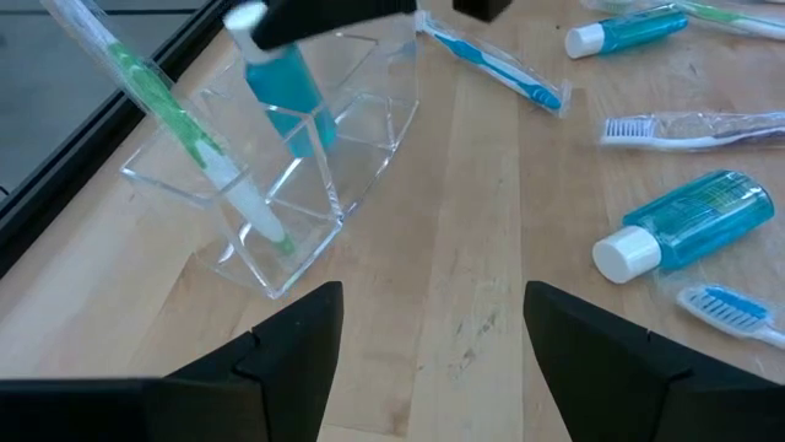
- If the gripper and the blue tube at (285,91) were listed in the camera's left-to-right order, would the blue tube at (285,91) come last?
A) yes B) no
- B)
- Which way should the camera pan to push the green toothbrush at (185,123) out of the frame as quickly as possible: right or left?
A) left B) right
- B)
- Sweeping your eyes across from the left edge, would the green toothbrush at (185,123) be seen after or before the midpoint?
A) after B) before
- B)
